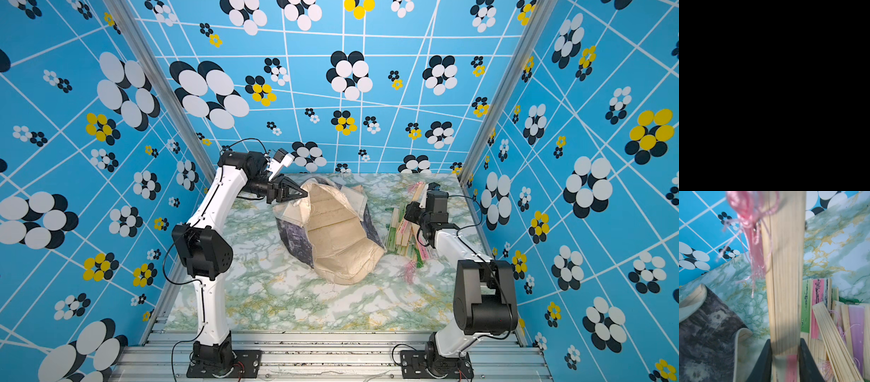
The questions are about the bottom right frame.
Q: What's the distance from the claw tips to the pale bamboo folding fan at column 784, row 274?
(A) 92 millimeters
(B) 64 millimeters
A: (B) 64 millimeters
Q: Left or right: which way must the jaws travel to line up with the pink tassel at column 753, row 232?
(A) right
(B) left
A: (B) left
